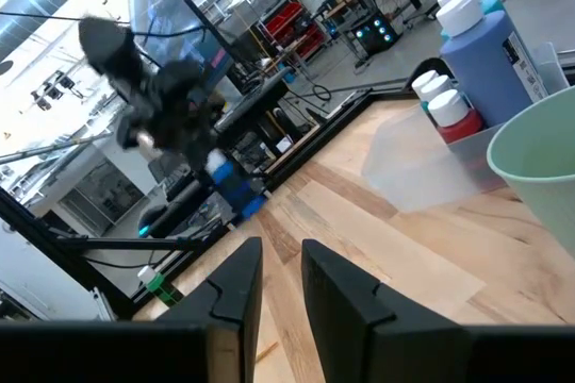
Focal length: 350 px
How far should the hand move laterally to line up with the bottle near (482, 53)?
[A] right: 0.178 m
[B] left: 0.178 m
A
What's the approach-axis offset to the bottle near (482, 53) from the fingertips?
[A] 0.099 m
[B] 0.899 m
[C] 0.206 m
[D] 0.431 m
C
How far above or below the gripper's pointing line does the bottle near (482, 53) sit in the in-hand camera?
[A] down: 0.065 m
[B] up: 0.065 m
B
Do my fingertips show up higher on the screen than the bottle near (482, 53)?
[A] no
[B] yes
A
